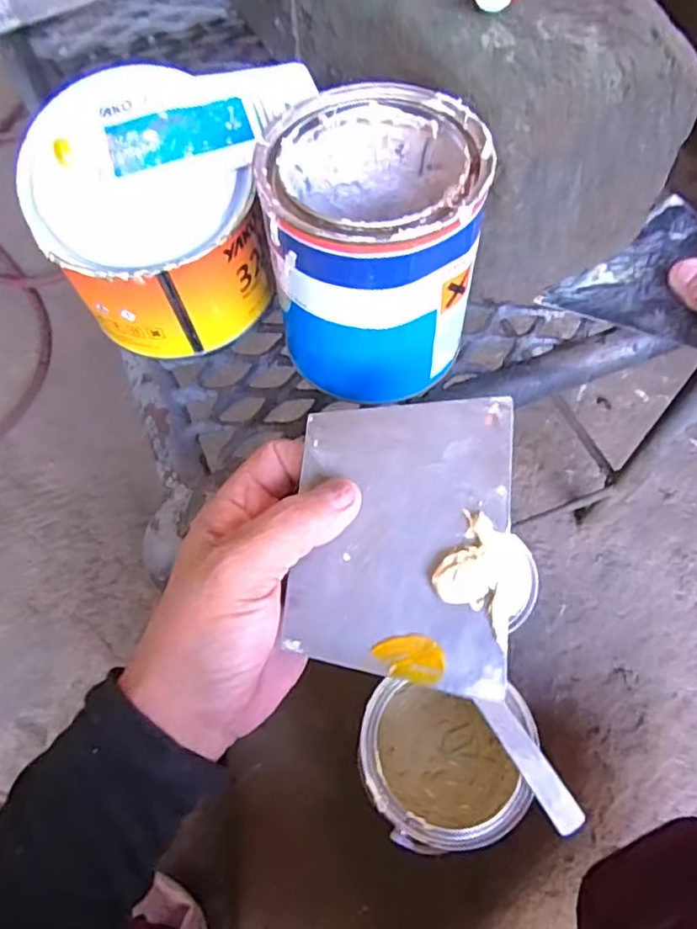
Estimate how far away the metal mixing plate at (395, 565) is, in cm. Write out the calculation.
Edge pixels: (464, 400), (464, 699)
Real span ≈ 12.3 cm
Span in the image = 699 - 400 = 299 px
Focal length ≈ 620 px
Depth = focal length · real span / span in the image = 620 · 12.3 / 299 = 25.5 cm
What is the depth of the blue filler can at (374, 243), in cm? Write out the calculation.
Edge pixels: (378, 81), (378, 405)
Real span ≈ 17.0 cm
Span in the image = 405 - 81 = 324 px
Depth = focal length · real span / span in the image = 620 · 17.0 / 324 = 32.5 cm
